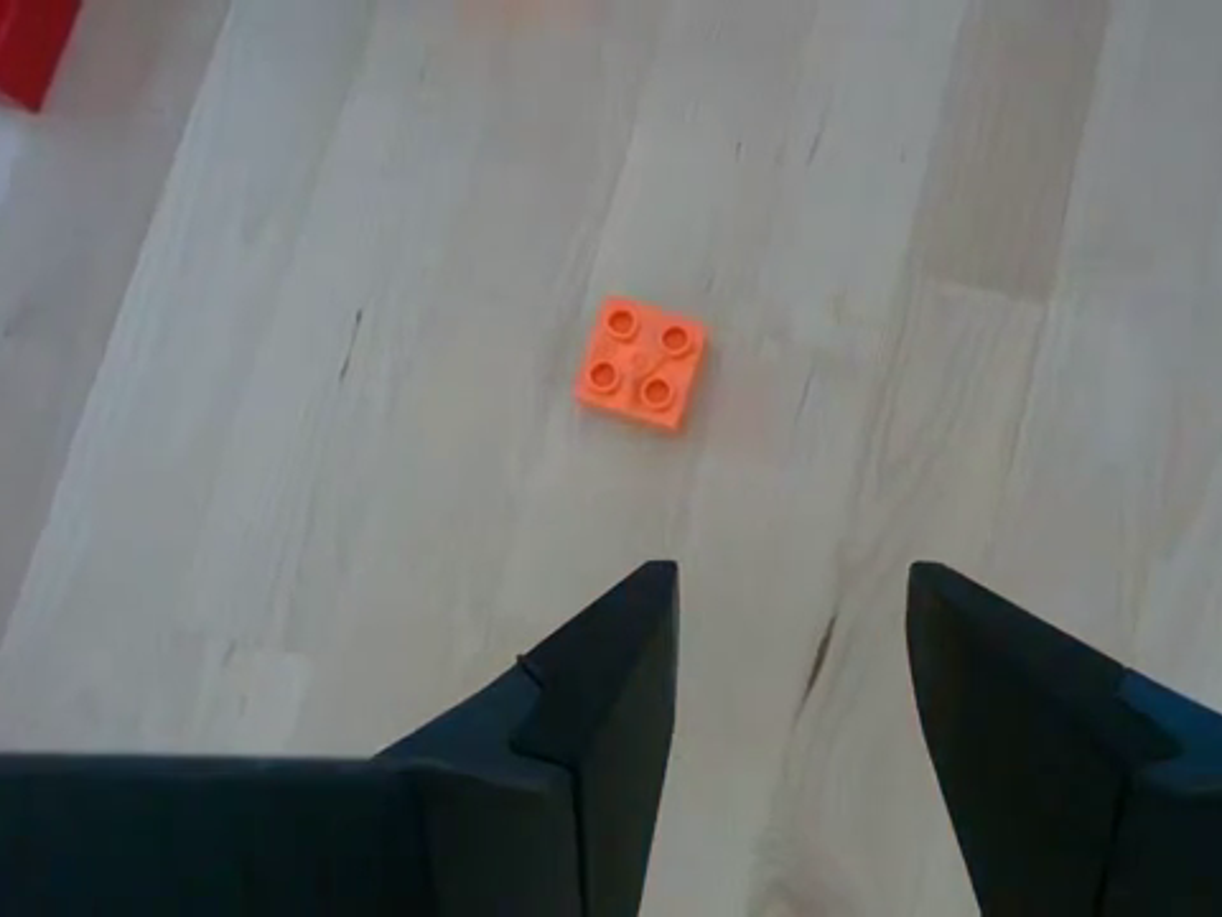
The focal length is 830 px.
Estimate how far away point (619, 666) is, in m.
0.076
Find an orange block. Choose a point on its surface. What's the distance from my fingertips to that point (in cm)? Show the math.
Where the fingertips would meet: at (786, 611), depth ~ 11.0 cm
Orange block: at (647, 342), depth ~ 23.7 cm
Forward = object depth - fingertip depth = 23.7 - 11.0 = 12.7 cm
Right of the fingertips ~ -2.8 cm
Down from the fingertips ~ -5.5 cm
Straight-line distance = sqrt(forward**2 + right**2 + down**2) = sqrt(12.7**2 + (-2.8)**2 + (-5.5)**2) = 14.1 cm
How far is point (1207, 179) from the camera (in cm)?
26.3
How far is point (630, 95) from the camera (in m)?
0.265
